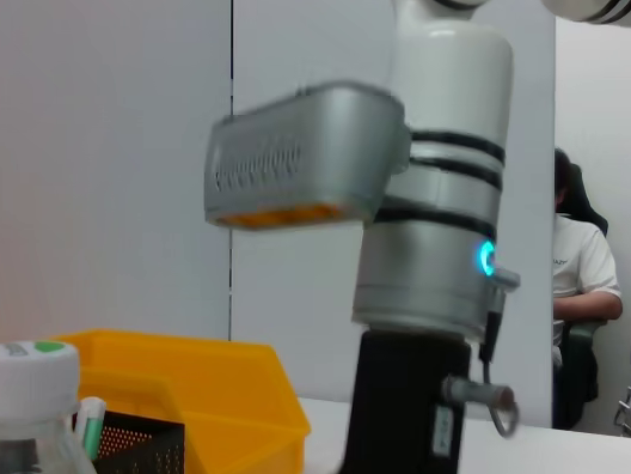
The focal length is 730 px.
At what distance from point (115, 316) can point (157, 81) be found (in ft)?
0.893

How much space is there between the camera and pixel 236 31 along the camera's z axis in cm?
96.9

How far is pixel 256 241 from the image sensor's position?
37.81 inches

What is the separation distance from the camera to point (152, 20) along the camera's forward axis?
824 mm

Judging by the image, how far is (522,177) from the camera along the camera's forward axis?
0.845 m

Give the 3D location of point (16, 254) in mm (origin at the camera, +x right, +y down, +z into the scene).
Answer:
(-268, 16, 646)

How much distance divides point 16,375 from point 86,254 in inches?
21.35

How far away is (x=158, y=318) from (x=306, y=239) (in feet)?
0.711

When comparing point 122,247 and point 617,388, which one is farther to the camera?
point 617,388

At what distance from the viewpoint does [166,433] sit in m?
0.376

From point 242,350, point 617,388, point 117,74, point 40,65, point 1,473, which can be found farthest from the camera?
point 617,388

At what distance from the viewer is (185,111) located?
0.884 m

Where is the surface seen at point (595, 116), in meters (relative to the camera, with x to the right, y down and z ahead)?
(0.941, -0.405, 2.508)

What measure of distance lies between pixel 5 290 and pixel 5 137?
13.5cm

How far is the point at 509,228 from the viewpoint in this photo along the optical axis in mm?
851

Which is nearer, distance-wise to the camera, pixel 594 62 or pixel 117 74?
pixel 117 74

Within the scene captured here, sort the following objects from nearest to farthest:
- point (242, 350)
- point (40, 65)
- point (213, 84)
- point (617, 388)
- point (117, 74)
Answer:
point (242, 350), point (40, 65), point (117, 74), point (213, 84), point (617, 388)

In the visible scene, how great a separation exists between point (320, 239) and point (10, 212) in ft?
1.316

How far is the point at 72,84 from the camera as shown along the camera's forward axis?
709mm

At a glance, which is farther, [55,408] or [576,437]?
[576,437]

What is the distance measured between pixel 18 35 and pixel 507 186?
542 mm

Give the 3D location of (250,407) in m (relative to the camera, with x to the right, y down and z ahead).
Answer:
(-0.052, 0.135, 0.576)

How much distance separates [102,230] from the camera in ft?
2.454
